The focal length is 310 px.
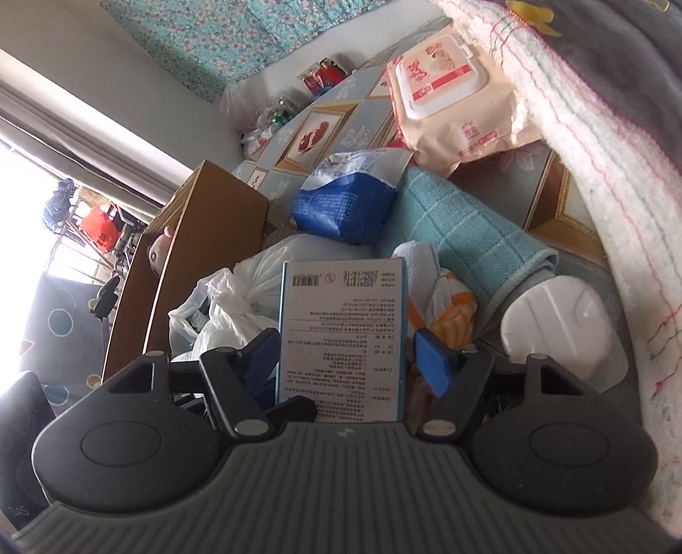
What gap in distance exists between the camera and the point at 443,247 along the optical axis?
0.205m

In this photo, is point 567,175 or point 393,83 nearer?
point 567,175

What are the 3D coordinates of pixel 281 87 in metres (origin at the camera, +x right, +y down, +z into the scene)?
(-0.402, -1.066, 1.743)

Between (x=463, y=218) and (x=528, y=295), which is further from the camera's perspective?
(x=463, y=218)

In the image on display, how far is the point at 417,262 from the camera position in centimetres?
19.0

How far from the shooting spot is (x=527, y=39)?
0.542 ft

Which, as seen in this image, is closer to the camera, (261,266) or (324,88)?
(261,266)

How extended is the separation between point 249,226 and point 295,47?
158.6 cm

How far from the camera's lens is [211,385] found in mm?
73

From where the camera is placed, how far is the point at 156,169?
4.983 ft

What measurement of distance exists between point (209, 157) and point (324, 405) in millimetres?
1823

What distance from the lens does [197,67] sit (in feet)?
5.050

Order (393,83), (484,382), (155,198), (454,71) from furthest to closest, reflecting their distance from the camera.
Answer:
(155,198), (393,83), (454,71), (484,382)

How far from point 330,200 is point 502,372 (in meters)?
0.215

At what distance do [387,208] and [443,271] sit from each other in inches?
3.31

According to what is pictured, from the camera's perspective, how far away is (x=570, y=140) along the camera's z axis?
0.480 ft

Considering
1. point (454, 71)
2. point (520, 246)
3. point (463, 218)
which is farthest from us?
point (454, 71)

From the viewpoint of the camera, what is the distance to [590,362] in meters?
0.093

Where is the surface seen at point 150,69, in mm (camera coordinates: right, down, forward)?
(-1205, -1169, 1423)

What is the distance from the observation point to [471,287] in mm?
184

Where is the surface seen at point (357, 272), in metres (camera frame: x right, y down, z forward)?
(0.006, 0.007, 0.171)

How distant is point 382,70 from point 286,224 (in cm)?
27.6

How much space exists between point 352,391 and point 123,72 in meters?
2.054
